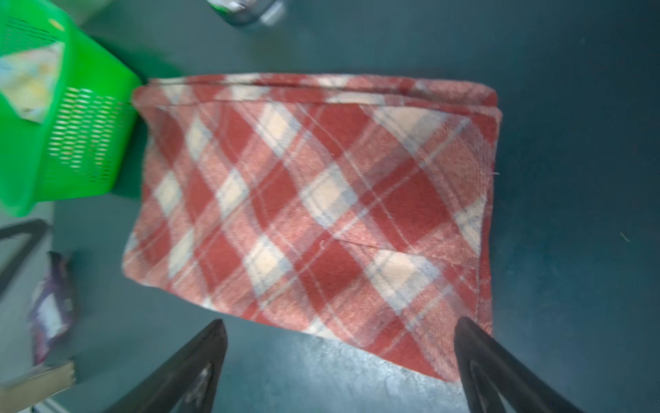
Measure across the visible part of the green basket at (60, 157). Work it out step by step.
True span ≈ 23.3 cm
Edge pixels: (70, 19), (70, 198)
Apparent span = 198 - 19 = 179 px
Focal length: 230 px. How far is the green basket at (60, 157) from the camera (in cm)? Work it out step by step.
Depth = focal length · true span / apparent span = 230 · 23.3 / 179 = 29.9 cm
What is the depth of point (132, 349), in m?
0.349
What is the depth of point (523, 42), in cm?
16.6
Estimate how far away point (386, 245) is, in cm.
18.4
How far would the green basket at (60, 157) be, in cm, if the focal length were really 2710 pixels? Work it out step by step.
Depth = focal length · true span / apparent span = 2710 · 23.3 / 179 = 352.8 cm
